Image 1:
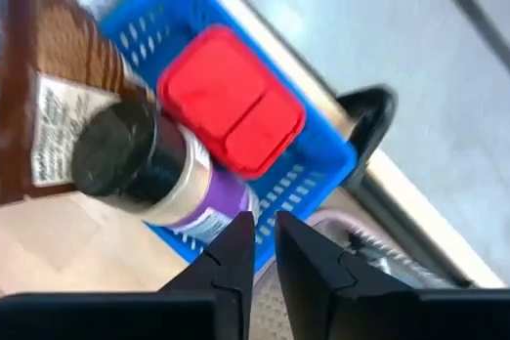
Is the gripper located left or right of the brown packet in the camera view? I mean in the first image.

right

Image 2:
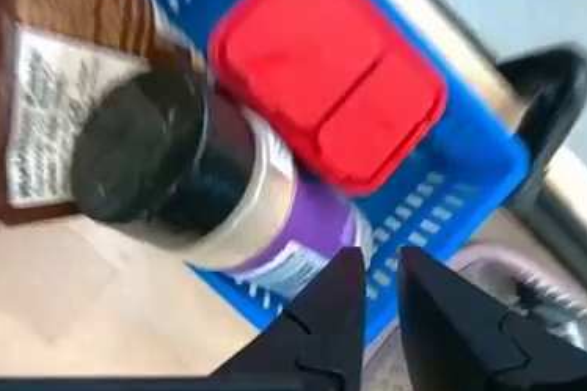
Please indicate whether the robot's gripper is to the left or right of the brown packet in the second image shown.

right

